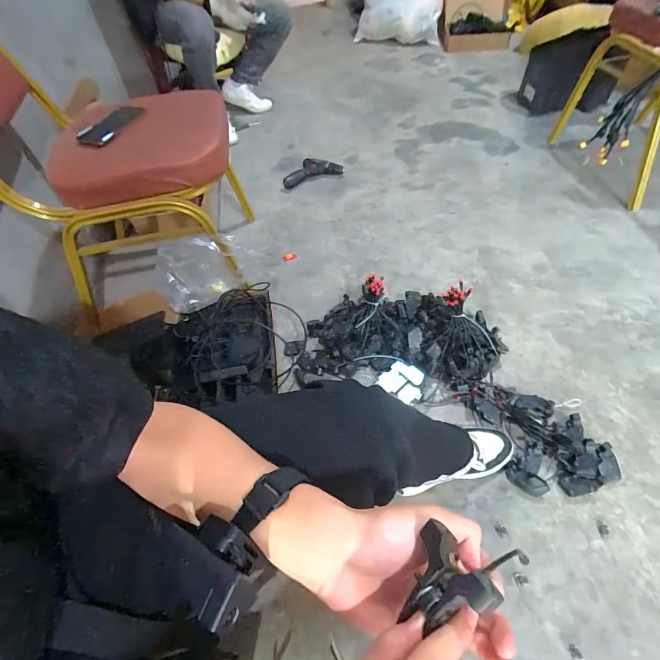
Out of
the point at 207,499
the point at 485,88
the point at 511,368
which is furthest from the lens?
the point at 485,88

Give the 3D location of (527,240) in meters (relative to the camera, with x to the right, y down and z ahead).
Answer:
(0.669, -0.304, 1.182)

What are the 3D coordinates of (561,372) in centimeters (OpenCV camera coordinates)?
(59.4, 10.9, 89.4)

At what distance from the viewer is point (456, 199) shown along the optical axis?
51.01 inches

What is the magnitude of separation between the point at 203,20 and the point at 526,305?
1.383 meters

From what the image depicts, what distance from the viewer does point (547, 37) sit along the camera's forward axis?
5.172 feet

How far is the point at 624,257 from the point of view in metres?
1.090

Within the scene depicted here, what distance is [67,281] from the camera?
100.7 cm

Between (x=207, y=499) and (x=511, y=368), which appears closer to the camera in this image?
(x=207, y=499)

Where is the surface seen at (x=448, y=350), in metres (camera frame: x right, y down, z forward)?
(0.303, 0.051, 0.899)

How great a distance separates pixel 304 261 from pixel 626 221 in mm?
1125

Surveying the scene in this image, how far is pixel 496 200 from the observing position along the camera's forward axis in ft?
4.271

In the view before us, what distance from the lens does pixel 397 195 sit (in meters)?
1.397

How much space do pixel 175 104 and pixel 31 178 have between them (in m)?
0.446

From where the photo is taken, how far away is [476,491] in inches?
29.62

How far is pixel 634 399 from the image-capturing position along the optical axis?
83.0 centimetres

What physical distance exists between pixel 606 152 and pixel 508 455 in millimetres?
1136

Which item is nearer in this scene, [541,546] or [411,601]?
[411,601]

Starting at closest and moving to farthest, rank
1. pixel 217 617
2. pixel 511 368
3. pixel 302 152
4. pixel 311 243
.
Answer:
pixel 217 617, pixel 511 368, pixel 311 243, pixel 302 152

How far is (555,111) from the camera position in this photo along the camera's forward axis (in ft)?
5.349

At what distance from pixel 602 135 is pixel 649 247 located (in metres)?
0.411

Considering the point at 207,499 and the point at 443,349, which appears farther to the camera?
the point at 443,349
